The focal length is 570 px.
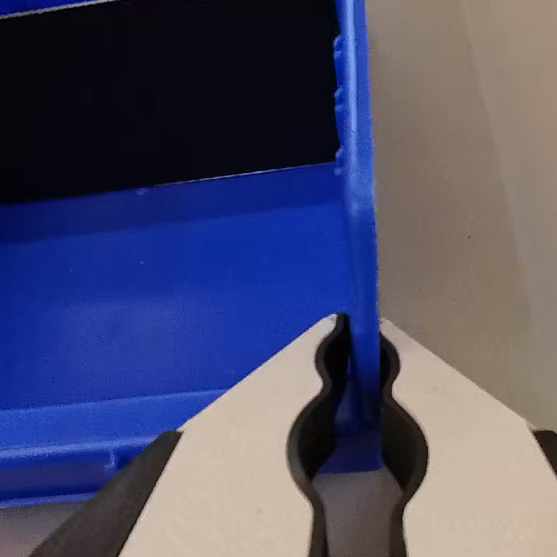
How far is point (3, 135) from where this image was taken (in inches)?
10.16

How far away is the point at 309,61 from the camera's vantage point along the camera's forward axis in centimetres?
22.2

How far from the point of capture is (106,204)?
0.898ft

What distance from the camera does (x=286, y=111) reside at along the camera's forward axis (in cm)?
23.9
